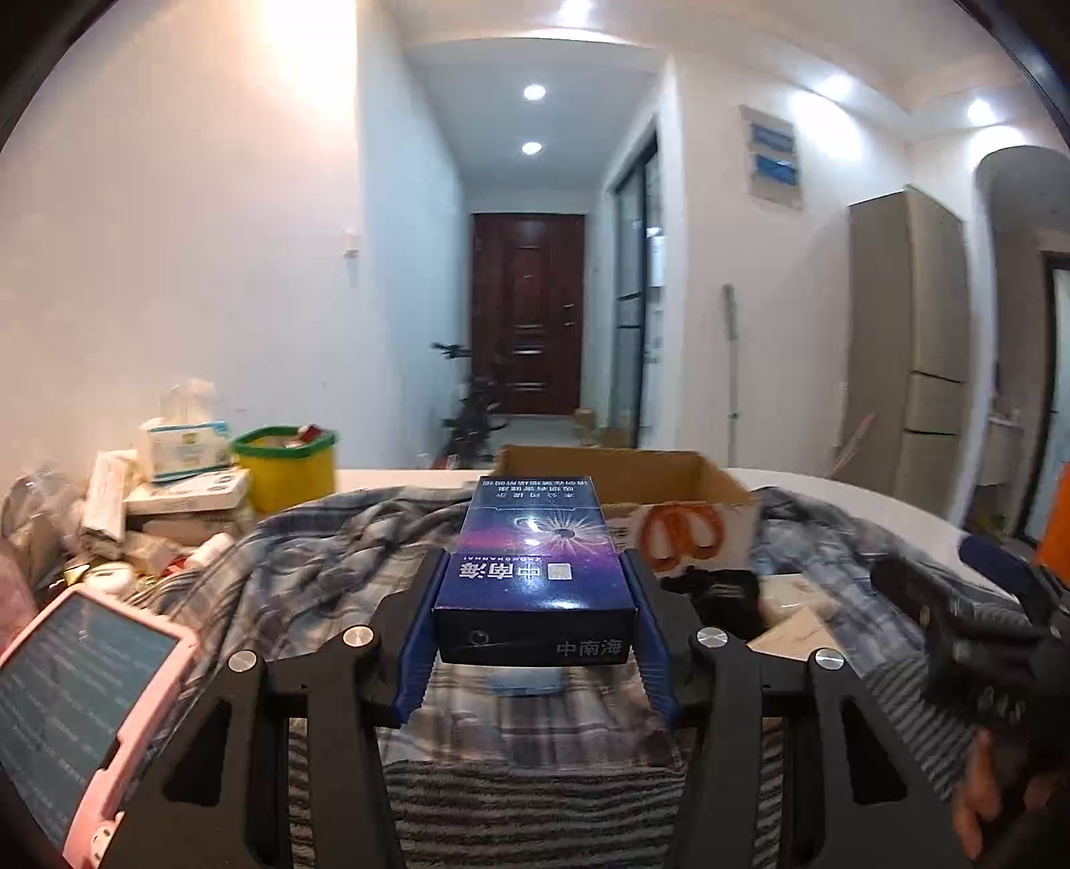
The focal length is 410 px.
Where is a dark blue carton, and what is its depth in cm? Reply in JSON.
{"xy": [533, 569], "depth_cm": 10.5}
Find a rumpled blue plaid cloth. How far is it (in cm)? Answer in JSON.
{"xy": [335, 548], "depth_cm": 33.5}
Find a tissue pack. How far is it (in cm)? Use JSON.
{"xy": [184, 448], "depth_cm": 36.5}
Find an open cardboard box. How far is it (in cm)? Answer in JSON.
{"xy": [628, 489], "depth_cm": 40.8}
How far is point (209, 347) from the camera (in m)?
0.595
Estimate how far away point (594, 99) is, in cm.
177.7
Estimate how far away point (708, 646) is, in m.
0.072
